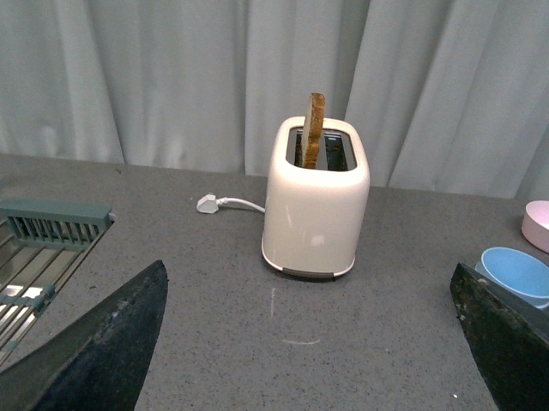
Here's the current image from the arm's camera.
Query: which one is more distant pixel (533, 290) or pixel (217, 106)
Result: Looks like pixel (217, 106).
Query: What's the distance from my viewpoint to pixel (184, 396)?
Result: 347 millimetres or so.
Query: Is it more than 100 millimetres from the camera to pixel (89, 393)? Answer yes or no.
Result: No
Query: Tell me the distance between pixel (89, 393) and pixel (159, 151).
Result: Just about 739 millimetres.
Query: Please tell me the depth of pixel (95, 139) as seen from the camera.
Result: The depth is 736 millimetres.
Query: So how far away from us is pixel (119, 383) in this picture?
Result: About 76 millimetres.
